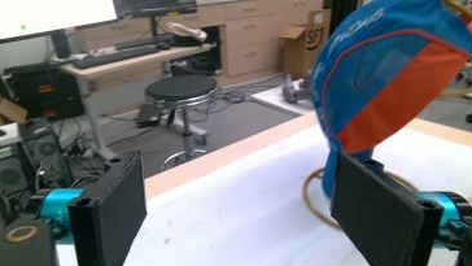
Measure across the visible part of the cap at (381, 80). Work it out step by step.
Actual size ≈ 11.3 cm
Edges: (334, 33), (415, 115)
Apparent size = √((415 - 334)² + (115 - 33)²) = 115 px
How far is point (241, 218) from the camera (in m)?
0.38
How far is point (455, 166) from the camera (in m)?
0.44
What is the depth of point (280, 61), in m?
3.16
